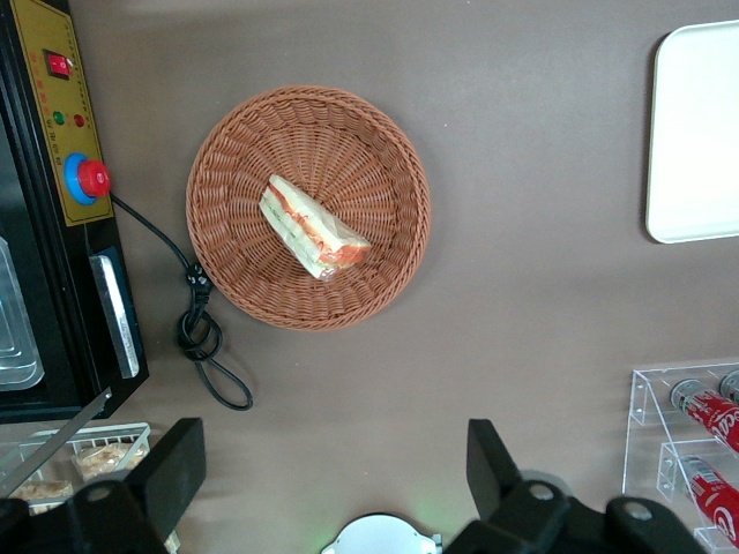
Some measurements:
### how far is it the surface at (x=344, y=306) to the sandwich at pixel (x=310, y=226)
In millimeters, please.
134 millimeters

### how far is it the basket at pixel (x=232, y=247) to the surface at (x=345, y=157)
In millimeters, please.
187 millimeters

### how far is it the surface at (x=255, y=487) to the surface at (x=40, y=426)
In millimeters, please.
328 millimeters

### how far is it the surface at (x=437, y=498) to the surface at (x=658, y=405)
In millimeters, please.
371 millimeters

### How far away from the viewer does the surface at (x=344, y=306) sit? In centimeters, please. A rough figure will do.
59 centimeters

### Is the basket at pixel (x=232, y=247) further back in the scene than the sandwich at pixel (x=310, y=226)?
yes

